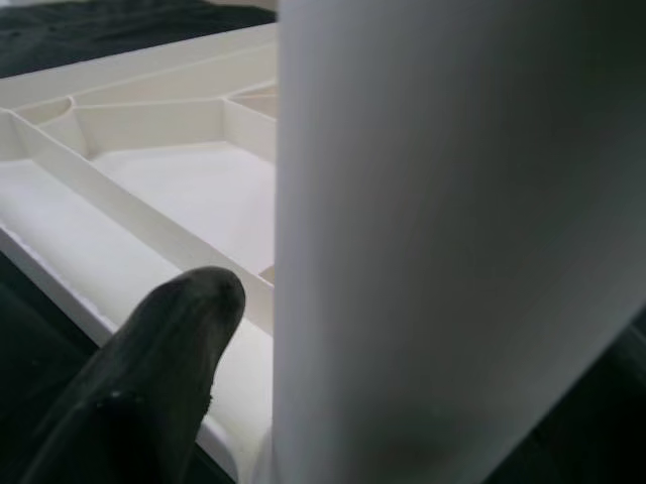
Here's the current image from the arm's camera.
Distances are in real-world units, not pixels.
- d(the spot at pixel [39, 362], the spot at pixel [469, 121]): 17 centimeters.
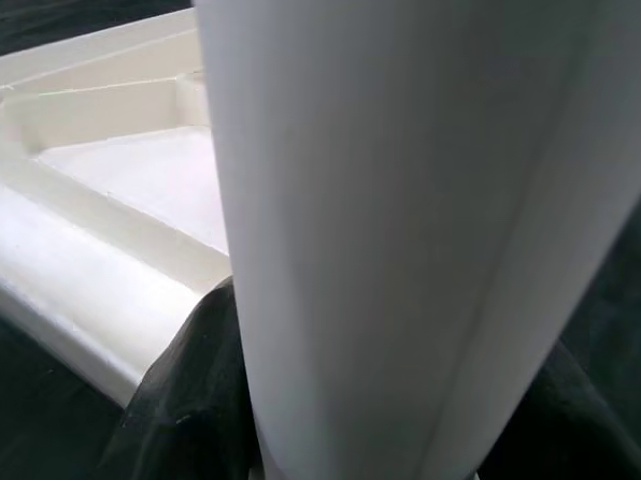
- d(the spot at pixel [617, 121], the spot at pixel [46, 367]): 16 centimeters.
